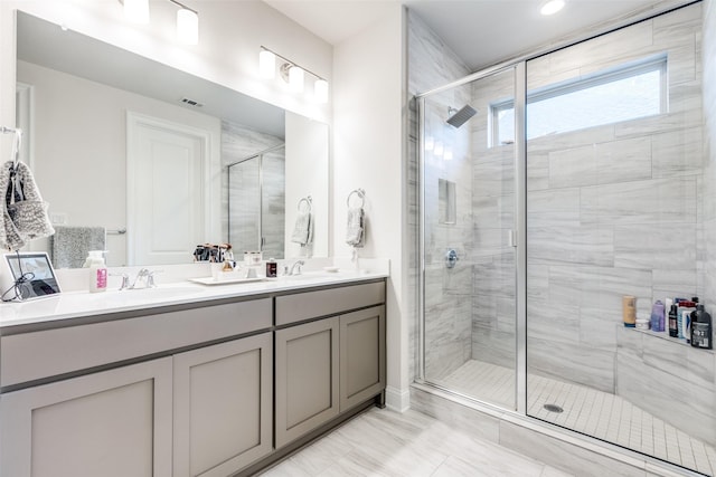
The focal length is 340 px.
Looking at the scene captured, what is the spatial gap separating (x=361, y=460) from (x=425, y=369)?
0.82 metres

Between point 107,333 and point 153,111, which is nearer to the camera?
point 107,333

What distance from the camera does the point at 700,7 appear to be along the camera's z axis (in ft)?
6.34

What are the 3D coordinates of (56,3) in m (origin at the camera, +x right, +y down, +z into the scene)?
(-1.30, -1.01, 1.45)

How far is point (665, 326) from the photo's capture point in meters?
2.16

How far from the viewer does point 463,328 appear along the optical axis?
2686 mm

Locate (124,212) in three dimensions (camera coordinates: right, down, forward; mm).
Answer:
(-1145, -126, 1651)

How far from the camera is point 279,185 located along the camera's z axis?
2365 mm

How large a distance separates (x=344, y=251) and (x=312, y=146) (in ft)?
2.77

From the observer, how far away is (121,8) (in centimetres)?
163

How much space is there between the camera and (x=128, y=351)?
46.0 inches

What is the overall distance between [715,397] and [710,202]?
3.40 ft

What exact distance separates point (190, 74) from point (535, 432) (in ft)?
8.82

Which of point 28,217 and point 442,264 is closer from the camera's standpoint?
point 28,217

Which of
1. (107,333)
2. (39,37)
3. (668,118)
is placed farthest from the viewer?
(668,118)

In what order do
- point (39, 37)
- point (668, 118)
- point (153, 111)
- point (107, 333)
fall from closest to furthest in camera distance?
point (107, 333)
point (39, 37)
point (153, 111)
point (668, 118)

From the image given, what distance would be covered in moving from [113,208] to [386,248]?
1564 millimetres

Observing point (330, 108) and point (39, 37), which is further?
point (330, 108)

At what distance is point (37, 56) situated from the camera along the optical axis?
1414mm

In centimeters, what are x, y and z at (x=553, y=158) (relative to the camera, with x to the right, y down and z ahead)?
(154, -64, 266)

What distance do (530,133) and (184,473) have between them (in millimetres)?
2761

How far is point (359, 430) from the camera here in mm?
2002

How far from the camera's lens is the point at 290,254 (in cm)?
242
